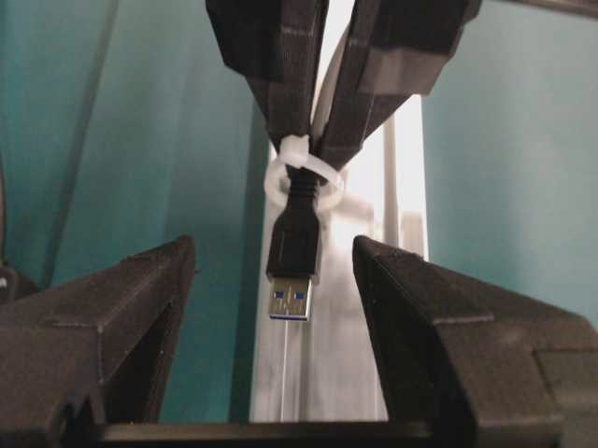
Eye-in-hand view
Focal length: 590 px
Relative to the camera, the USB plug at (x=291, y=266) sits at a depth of 6 inches.
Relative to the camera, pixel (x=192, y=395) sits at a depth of 9 inches.
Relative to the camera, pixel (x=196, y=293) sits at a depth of 9 inches.
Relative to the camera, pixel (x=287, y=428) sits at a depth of 3 inches.
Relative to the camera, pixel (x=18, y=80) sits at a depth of 11 inches.
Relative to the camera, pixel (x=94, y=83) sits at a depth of 11 inches.
